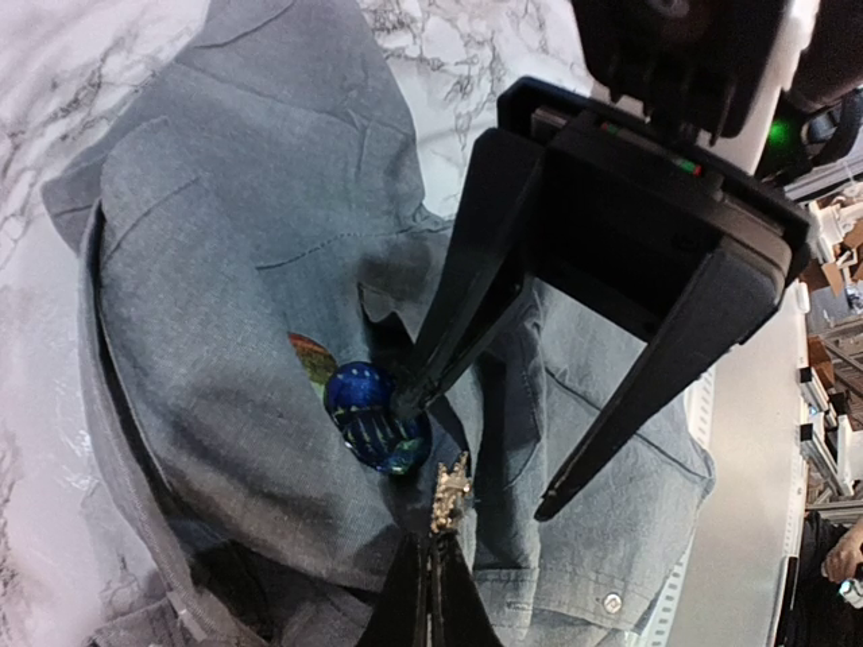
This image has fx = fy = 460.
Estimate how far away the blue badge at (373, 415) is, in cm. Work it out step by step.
Real span ≈ 4.2 cm
Edge pixels: (335, 372), (418, 466)
Apparent span = √((418 − 335)² + (466 − 372)²) = 125 px
Depth = focal length × real span / apparent span = 460 × 4.2 / 125 = 15.5 cm
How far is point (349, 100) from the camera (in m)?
0.23
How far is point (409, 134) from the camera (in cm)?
24.7
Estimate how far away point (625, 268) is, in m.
0.13
